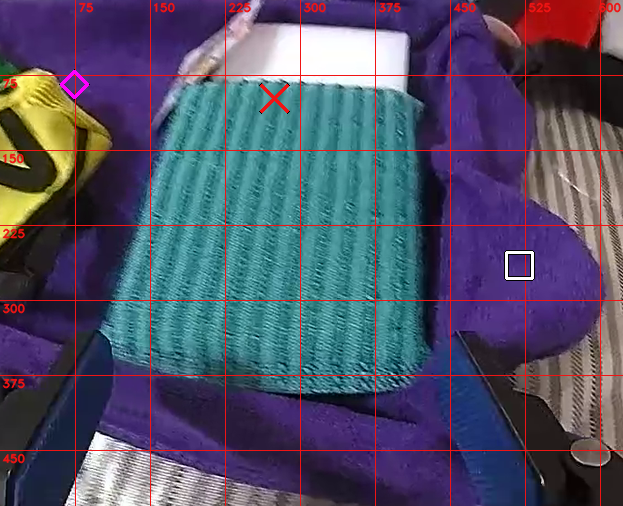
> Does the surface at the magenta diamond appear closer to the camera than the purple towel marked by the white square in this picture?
no
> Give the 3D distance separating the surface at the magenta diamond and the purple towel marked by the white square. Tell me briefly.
About 9.5 in apart.
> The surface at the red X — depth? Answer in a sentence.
The surface at the red X sits about 7.5 in away.
